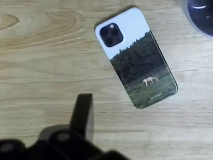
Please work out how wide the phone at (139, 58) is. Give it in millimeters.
about 75 millimeters

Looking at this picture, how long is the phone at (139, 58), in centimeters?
about 15.3 centimeters

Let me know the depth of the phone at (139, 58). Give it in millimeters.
about 471 millimeters

